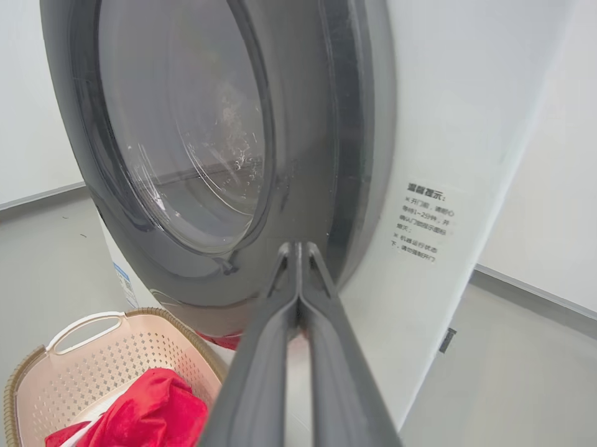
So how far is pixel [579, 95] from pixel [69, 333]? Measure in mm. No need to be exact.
Best guess: 888 millimeters.

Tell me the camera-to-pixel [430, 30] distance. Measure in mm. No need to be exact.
Close to 134 millimeters.

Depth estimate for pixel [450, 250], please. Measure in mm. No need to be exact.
Roughly 165 millimeters.

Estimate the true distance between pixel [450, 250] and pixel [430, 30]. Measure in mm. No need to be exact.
Close to 106 millimeters.

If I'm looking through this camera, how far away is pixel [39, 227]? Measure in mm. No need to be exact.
Approximately 873 millimeters.

